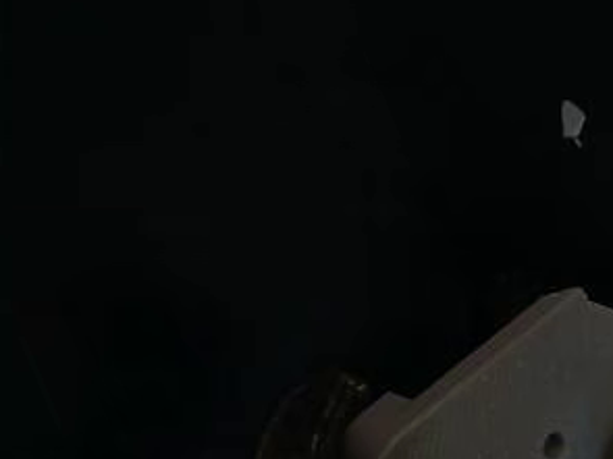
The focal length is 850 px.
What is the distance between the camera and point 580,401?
0.308ft

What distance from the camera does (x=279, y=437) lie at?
8.9cm

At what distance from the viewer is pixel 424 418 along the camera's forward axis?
88 mm

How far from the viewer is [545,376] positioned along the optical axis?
0.304 feet

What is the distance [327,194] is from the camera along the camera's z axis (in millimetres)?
665

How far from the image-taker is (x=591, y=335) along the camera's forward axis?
94mm

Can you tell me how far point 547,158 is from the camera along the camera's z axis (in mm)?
656

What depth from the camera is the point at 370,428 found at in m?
0.091

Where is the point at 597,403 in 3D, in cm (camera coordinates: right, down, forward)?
(3.4, 2.0, 9.4)

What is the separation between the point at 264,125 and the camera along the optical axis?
26.42 inches
